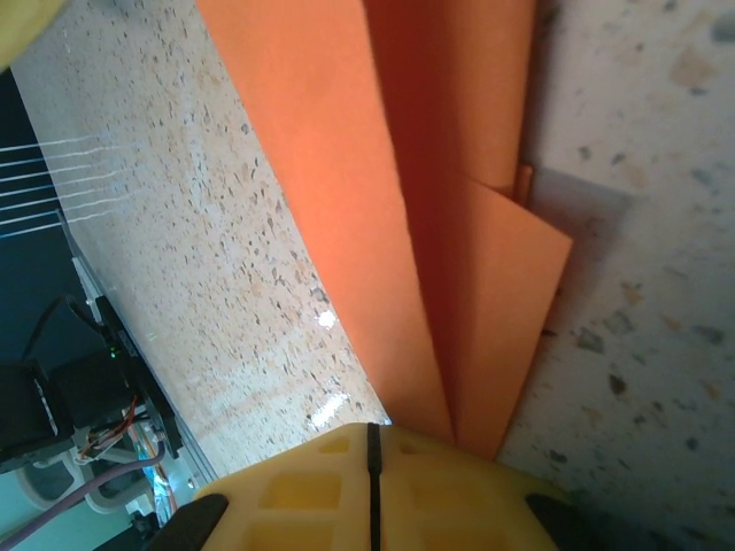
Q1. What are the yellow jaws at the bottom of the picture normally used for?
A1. They are used for gripping and holding objects.

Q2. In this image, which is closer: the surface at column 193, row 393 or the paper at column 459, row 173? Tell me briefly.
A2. The paper at column 459, row 173, it seems.

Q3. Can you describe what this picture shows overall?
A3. A folded orange sheet lies on a pale, speckled surface, with yellow gripper fingers reaching in from the bottom edge. On the left, past the edge of the surface, there is dark equipment with cables and wires.

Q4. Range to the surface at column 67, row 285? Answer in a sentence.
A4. It's roughly 25.6 inches from the lens.

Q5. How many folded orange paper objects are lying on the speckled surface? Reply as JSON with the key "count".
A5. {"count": 1}

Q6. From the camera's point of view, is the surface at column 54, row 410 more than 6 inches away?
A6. yes

